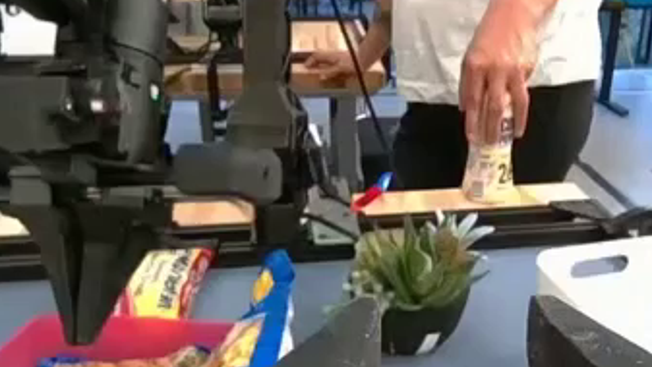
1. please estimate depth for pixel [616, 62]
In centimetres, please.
457.1 centimetres
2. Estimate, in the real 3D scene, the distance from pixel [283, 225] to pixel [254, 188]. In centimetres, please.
33.7 centimetres
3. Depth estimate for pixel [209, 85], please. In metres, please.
1.502 metres
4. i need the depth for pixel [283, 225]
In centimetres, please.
65.9 centimetres
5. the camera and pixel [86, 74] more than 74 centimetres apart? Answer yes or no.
No
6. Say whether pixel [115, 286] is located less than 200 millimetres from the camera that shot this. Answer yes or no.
No
